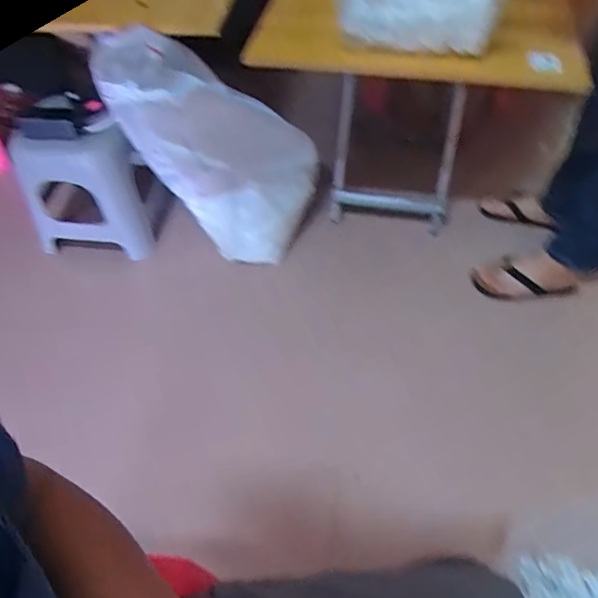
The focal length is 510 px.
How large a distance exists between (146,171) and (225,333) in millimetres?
539

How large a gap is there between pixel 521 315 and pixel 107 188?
1.001 metres

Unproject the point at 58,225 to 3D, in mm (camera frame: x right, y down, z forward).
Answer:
(-583, -179, 1228)

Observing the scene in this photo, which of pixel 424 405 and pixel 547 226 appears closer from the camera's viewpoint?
pixel 424 405

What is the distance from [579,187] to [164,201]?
0.936 m

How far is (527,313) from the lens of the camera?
3.898ft

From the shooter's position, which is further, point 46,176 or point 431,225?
point 431,225

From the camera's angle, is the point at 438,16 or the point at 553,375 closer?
the point at 438,16

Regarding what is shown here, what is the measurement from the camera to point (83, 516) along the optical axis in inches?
14.84

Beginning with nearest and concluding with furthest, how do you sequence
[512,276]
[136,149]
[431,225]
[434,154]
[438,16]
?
[438,16], [136,149], [512,276], [431,225], [434,154]

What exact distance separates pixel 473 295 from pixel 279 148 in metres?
0.582

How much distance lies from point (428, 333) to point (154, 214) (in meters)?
0.718

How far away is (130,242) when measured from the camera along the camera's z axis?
1286 millimetres

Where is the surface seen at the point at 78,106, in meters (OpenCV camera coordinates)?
(-0.457, -0.399, 1.051)

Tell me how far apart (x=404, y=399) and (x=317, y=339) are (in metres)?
0.349

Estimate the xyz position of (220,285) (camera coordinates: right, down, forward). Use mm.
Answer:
(-216, -38, 1381)

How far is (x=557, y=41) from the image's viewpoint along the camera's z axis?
3.156 ft

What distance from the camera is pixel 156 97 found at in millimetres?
860

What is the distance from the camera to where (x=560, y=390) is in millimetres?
1123

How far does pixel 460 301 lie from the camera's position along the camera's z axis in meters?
1.219

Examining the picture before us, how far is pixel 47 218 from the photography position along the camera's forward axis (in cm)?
121.3

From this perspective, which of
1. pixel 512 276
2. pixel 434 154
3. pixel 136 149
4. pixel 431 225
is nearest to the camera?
pixel 136 149

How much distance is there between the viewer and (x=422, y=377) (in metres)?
1.140
